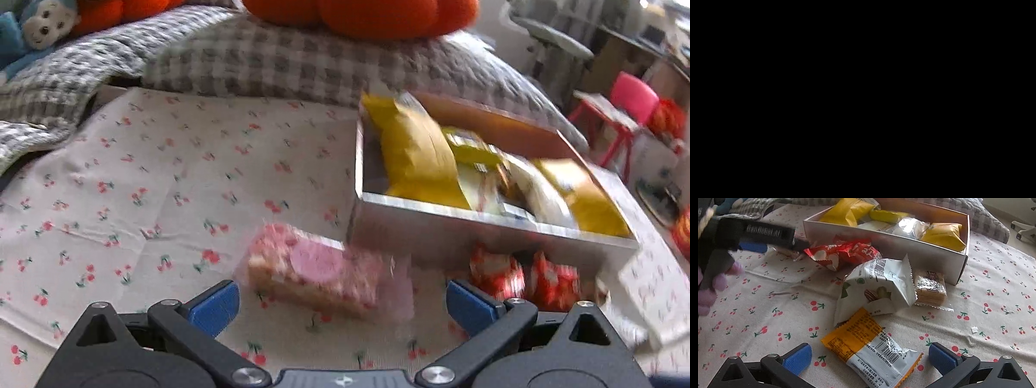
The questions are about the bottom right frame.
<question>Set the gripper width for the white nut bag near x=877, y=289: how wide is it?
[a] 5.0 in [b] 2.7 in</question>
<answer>b</answer>
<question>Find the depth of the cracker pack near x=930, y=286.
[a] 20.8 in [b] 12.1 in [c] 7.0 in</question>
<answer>c</answer>
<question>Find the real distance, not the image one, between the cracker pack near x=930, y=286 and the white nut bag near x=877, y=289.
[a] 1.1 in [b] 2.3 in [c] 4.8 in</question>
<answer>b</answer>
